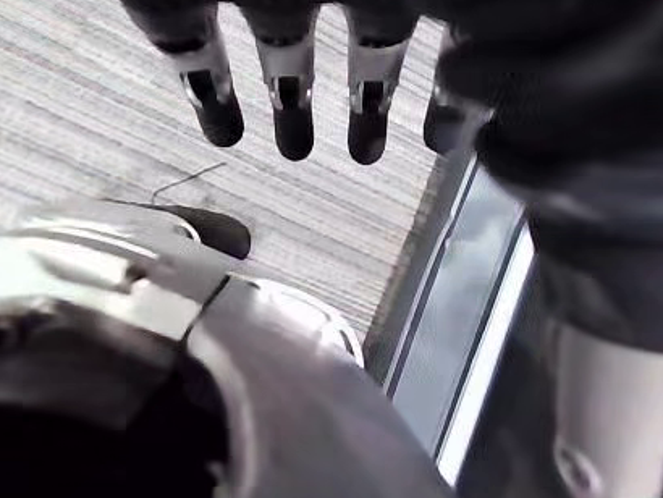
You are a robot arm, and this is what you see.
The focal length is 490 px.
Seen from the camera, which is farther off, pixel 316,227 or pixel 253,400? pixel 316,227
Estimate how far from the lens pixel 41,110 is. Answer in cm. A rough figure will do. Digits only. 54
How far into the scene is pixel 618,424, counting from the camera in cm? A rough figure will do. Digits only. 7
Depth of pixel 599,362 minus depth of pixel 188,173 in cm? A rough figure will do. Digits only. -50
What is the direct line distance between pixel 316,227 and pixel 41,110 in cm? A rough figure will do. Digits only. 32
